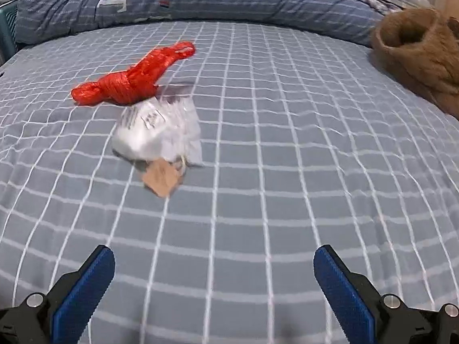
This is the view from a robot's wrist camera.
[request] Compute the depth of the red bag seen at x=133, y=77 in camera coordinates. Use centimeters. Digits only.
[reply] 33.5
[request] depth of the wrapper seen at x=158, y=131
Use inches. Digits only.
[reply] 11.2
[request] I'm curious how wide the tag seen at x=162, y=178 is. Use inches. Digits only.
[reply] 1.6
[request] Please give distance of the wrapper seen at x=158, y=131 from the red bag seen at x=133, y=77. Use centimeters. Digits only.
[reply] 12.1
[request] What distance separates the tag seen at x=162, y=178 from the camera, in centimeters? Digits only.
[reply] 26.1
